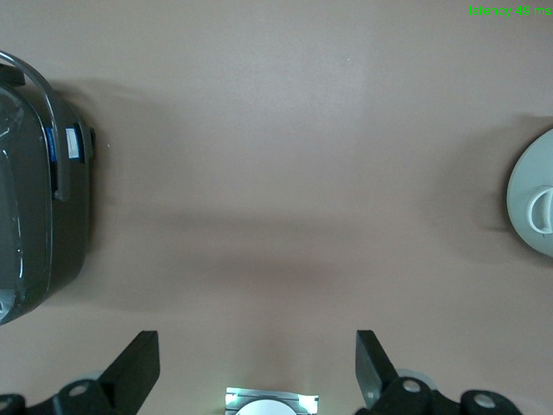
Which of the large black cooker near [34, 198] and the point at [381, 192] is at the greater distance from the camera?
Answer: the point at [381, 192]
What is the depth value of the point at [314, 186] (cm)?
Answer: 60cm
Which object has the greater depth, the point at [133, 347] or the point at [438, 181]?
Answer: the point at [438, 181]
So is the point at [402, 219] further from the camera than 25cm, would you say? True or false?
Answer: true
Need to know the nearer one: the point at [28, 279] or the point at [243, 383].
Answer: the point at [28, 279]
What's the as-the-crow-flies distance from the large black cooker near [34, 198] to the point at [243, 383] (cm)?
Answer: 51cm
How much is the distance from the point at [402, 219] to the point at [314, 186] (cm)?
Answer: 17cm
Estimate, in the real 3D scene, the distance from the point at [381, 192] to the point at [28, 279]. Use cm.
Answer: 58cm
